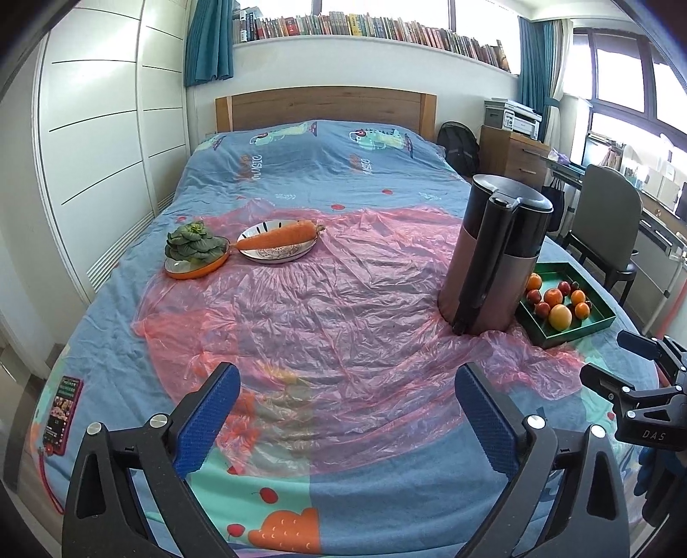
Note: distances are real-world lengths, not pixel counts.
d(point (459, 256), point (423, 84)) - 1.797 m
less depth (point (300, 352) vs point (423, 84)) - Point (300, 352)
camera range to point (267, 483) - 0.212 m
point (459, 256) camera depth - 0.377 m
